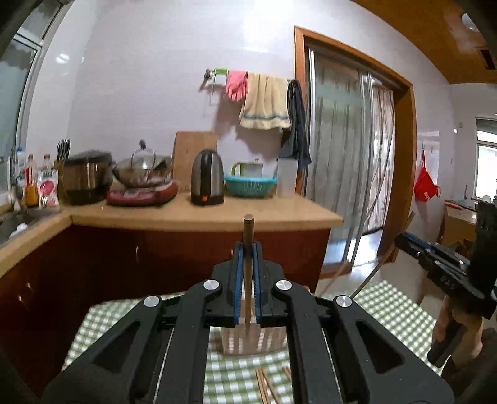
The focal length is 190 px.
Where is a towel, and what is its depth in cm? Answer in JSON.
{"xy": [264, 110], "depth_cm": 102.4}
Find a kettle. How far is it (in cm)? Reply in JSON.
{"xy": [207, 173], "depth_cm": 73.7}
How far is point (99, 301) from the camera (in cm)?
61.7
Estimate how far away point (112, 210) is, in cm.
62.4
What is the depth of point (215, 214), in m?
0.680
